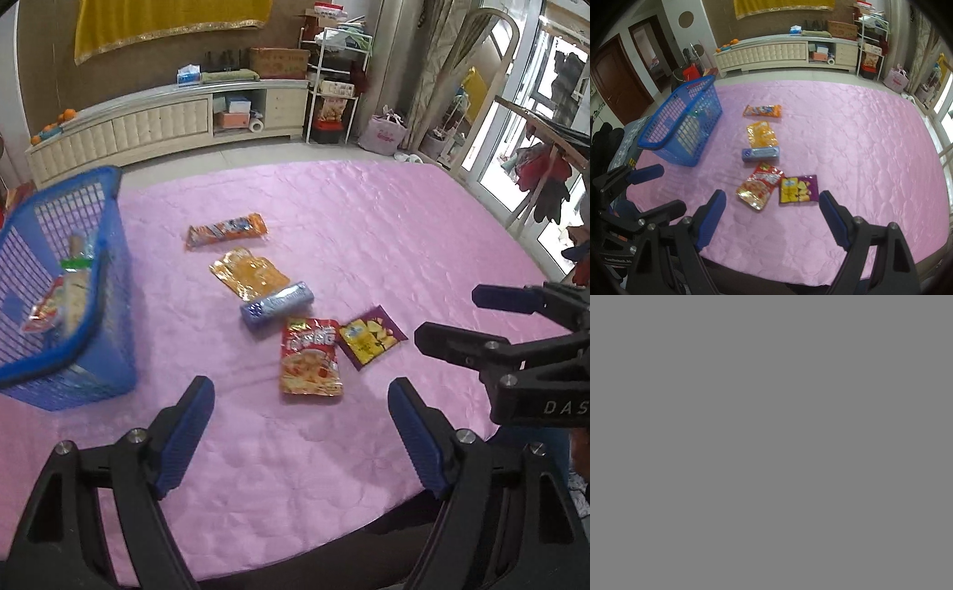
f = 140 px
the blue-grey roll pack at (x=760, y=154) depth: 28.4 centimetres
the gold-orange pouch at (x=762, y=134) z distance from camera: 33.1 centimetres
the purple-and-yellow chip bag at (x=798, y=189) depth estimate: 24.2 centimetres
